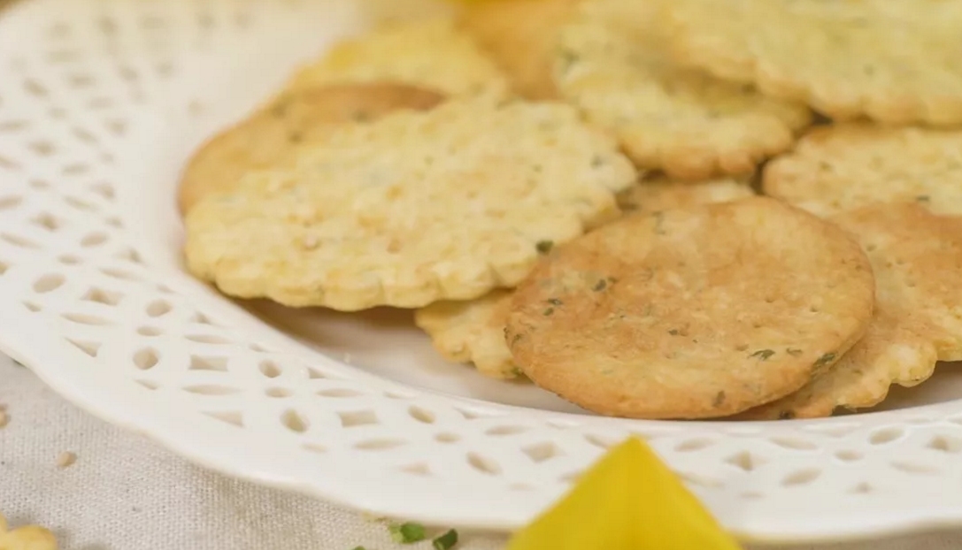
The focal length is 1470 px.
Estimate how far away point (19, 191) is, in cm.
21.1
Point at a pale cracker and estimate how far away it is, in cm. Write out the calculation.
Location: (409, 207)
Endpoints: (189, 256), (625, 161)
Size in the image = √((625 - 189)² + (256 - 161)²) = 446 px
Physical size ≈ 6.2 cm
Depth = focal length · physical size / size in the image = 1470 · 6.2 / 446 = 20.4 cm
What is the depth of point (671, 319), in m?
0.183
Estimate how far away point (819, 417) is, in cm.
17.5
